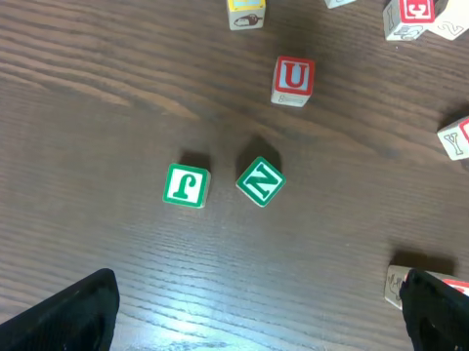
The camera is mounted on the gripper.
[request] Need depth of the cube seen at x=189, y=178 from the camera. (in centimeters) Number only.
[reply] 24.3
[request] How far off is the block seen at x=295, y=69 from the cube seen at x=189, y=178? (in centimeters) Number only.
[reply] 12.1
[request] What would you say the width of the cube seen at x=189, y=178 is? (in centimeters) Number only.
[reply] 3.1
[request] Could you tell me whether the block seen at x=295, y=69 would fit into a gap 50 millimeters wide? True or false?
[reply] true
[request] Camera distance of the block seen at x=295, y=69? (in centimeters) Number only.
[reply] 25.5
